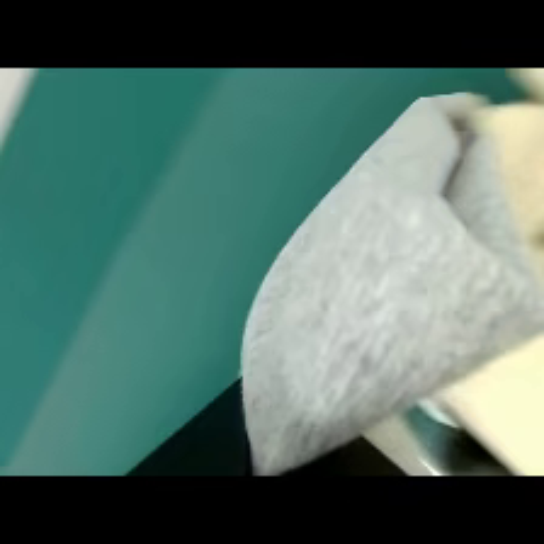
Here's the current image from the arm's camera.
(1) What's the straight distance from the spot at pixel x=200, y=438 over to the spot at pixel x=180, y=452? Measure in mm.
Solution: About 7 millimetres, straight-line.
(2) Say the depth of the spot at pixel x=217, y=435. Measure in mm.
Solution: Its depth is about 121 millimetres.
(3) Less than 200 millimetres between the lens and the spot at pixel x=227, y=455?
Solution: yes
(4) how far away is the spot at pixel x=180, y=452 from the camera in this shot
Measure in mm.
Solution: Somewhere near 115 millimetres.
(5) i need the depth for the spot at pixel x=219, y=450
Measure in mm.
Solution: Around 114 millimetres.
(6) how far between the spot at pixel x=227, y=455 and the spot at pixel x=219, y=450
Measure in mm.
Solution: approx 2 millimetres
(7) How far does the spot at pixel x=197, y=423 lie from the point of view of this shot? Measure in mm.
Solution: Around 128 millimetres.
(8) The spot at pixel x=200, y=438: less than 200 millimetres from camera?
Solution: yes
